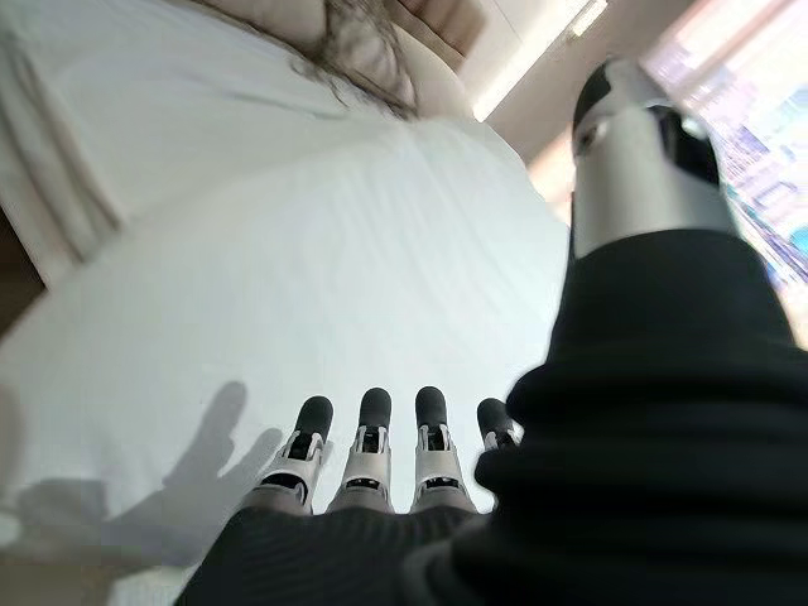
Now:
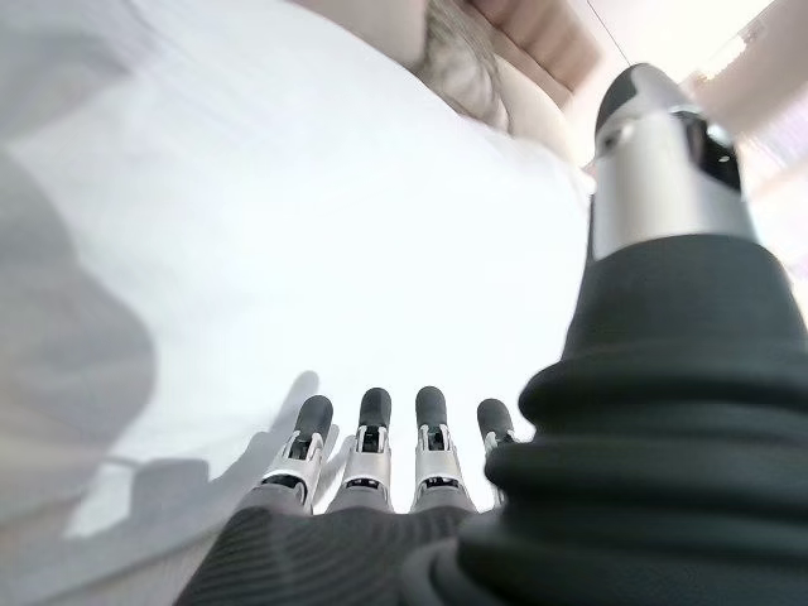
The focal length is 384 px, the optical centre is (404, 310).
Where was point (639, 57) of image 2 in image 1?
[521, 18]
